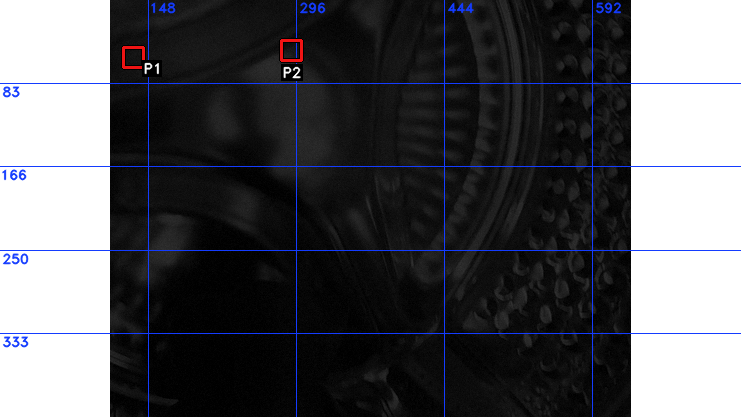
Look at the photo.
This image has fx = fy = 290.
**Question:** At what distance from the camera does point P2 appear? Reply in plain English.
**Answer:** 0.156 metres, roughly.

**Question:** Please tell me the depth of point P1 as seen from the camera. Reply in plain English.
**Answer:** It's about 0.113 metres away.

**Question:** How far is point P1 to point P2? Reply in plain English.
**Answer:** The distance is about 0.093 metres.

